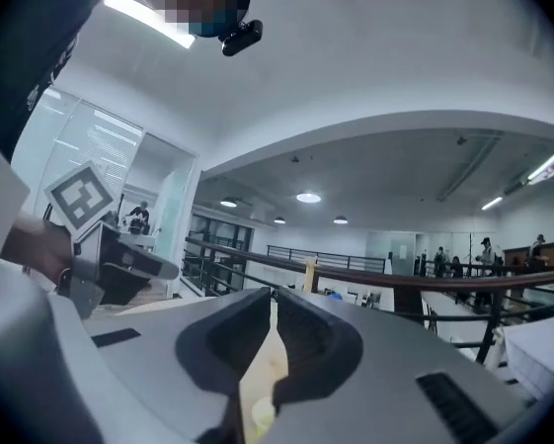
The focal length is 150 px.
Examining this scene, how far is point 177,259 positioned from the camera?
2.030m

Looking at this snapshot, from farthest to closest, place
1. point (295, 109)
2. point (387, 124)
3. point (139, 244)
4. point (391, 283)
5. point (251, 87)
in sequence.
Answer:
point (139, 244) → point (251, 87) → point (295, 109) → point (387, 124) → point (391, 283)

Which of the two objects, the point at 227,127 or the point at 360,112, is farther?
the point at 227,127

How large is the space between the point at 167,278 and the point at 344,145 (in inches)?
139.66

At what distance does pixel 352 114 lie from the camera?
1007 millimetres

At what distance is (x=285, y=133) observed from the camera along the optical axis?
4.594 feet

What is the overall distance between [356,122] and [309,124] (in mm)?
438

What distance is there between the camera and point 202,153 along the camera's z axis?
2.285m

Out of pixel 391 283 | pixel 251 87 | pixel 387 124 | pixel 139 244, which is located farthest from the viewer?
pixel 139 244

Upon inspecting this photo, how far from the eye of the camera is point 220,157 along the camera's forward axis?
6.875 ft

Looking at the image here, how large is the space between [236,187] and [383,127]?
5.277m

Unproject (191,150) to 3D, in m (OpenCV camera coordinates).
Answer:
(-1.407, -1.151, 2.092)

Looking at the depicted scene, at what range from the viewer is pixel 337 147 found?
294.0 cm

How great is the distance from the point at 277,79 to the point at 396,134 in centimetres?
241.7

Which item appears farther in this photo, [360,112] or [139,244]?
[139,244]

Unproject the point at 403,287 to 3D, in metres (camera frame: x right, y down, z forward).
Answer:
(0.728, 0.385, 0.679)

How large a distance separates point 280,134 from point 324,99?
595mm

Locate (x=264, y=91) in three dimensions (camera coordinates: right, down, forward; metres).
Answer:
(-0.207, -2.088, 1.913)

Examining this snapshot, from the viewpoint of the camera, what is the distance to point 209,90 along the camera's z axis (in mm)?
1982

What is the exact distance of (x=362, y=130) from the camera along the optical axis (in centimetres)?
105.5

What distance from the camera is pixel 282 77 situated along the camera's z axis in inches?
68.04

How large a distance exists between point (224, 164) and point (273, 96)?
123.6cm

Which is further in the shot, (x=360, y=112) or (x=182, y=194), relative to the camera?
(x=182, y=194)
